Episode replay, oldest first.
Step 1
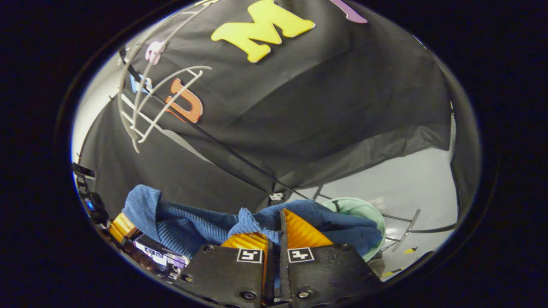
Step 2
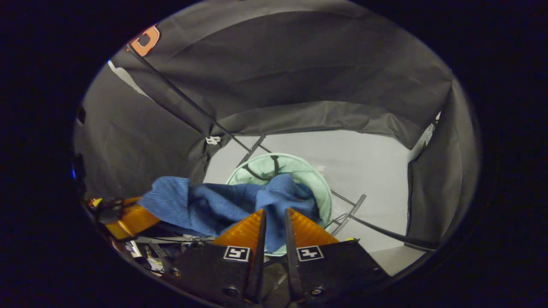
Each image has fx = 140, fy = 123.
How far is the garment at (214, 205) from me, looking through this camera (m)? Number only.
0.144

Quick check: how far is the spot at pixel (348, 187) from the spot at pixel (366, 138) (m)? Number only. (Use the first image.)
0.475

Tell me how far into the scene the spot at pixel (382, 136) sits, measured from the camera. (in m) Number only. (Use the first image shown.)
0.789

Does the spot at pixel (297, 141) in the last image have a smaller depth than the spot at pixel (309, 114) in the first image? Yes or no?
No

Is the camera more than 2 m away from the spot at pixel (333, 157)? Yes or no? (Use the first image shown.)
No

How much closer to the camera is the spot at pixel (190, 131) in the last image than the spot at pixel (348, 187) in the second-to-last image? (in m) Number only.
0.154

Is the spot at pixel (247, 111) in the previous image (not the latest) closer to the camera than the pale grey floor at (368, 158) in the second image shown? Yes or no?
Yes

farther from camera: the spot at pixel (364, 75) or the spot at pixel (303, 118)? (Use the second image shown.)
spot at pixel (303, 118)

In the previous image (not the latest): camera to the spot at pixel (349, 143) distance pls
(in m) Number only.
0.838

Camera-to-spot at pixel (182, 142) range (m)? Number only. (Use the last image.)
0.834

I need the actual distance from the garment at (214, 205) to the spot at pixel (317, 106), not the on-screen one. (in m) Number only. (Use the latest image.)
0.927

